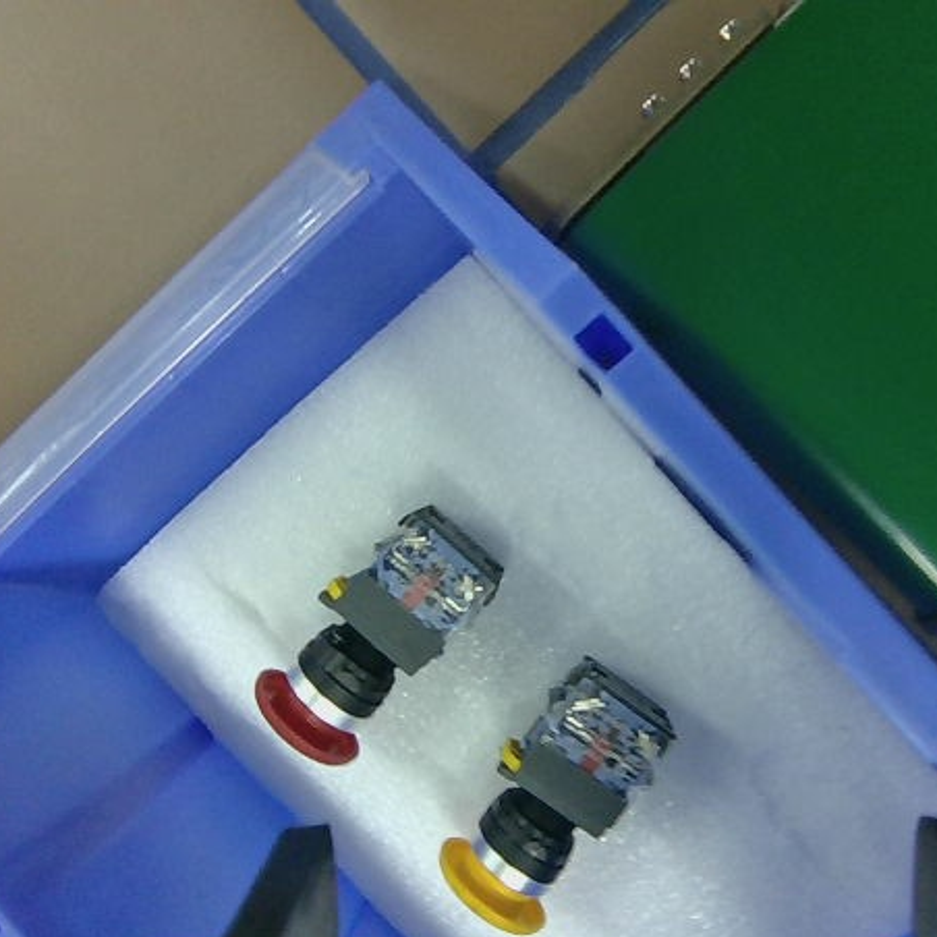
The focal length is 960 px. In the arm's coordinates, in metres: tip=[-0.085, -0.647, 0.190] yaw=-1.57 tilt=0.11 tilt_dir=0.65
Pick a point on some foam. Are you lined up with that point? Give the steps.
Foam: pixel (751, 875)
Spot straight below the gripper: (615, 665)
Error right in the image ≈ 0.043 m
Error up in the image ≈ -0.070 m
Image right, in the arm's axes = (cos(yaw), sin(yaw)) = (cos(-1.57), sin(-1.57)) = (0.001, -1.000)
Image up, in the arm's axes = (-sin(yaw), cos(yaw)) = (1.000, 0.001)
Move = error right × image right + error up × image up = 0.043 × (0.001, -1.000) + (-0.070) × (1.000, 0.001) = (-0.070, -0.043) m
Target = tip + move = (-0.085, -0.647) + (-0.070, -0.043) = (-0.155, -0.690) m
Distance to move = √((-0.070)² + (-0.043)²) = 0.082 m
Lined up (within 0.02 m)? 0.082 ≥ 0.02, so no
